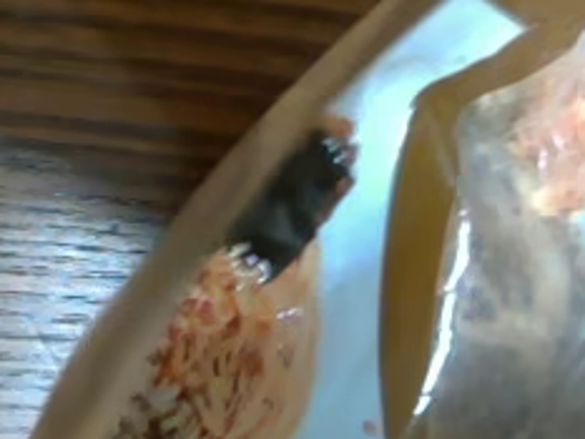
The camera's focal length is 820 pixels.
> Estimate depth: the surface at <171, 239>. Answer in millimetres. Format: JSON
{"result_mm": 89}
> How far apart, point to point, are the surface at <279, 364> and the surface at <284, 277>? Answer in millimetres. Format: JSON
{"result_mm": 7}
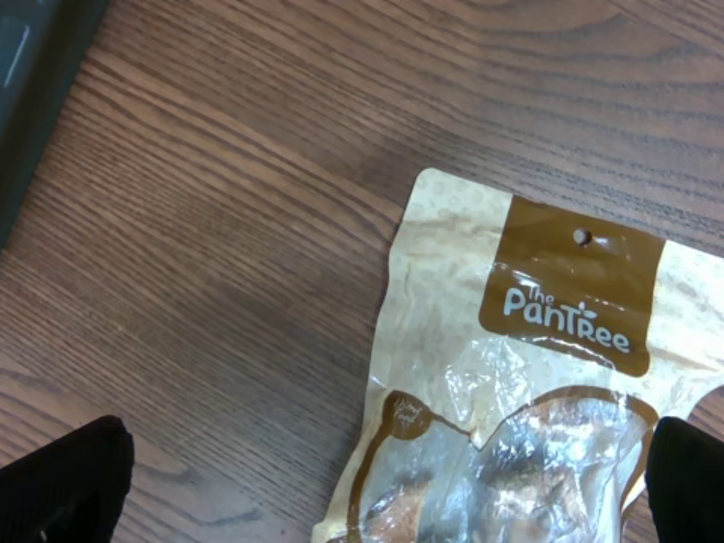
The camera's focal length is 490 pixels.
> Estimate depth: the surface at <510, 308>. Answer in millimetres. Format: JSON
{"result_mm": 197}
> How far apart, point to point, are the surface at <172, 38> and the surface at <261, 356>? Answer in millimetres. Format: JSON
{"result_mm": 160}
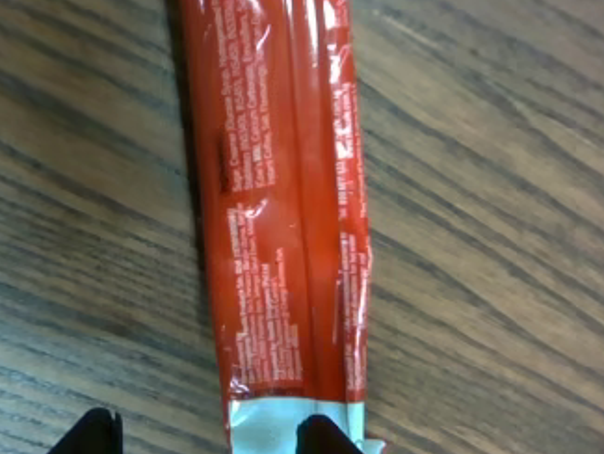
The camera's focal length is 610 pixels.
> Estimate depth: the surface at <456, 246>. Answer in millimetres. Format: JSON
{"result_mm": 131}
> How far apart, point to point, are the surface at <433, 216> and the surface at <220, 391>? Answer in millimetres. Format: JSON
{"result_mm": 56}
